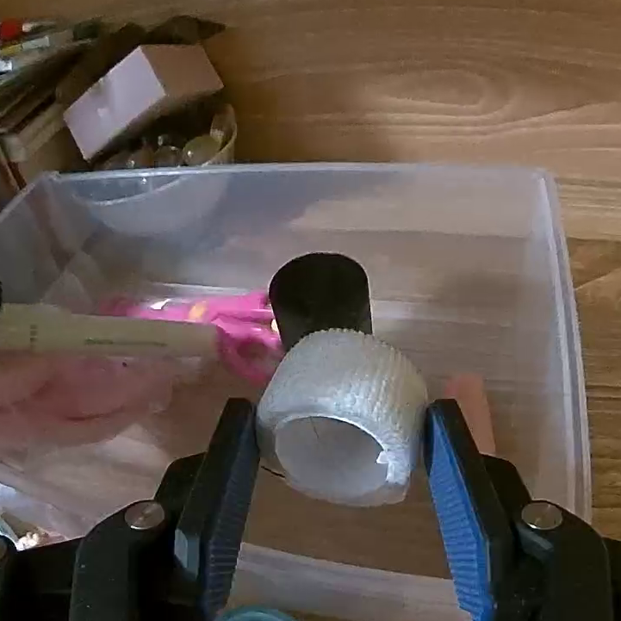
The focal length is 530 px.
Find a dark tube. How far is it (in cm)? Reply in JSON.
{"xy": [321, 294], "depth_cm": 13.5}
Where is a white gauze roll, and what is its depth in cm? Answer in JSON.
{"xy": [347, 412], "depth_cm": 10.2}
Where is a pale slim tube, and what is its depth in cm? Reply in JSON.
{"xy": [107, 334], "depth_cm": 18.6}
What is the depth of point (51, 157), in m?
0.283
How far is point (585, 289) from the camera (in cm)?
24.7
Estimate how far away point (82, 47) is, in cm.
27.7
